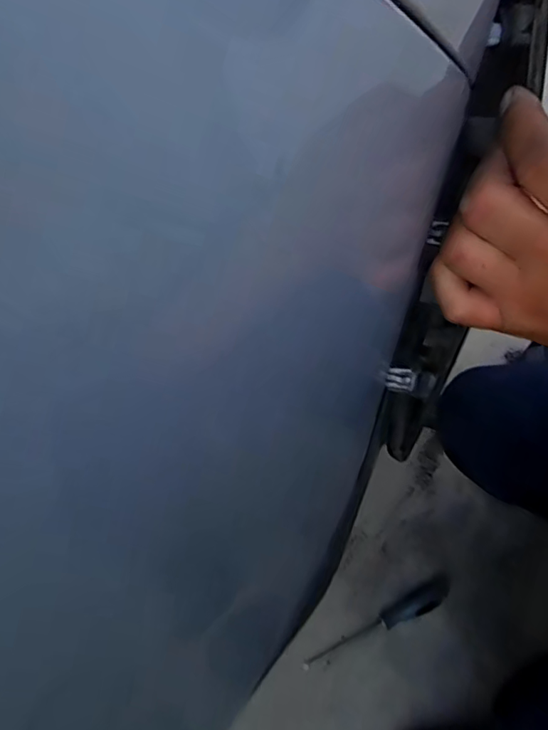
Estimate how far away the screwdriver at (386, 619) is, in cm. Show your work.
Edge pixels: (304, 669), (450, 583)
Physical size across the line of sight ≈ 23.0 cm
Apparent size = √((450 − 304)² + (669 − 583)²) = 169 px
Focal length ≈ 550 px
Distance = focal length × physical size ÷ apparent size = 550 × 23.0 ÷ 169 = 74.9 cm
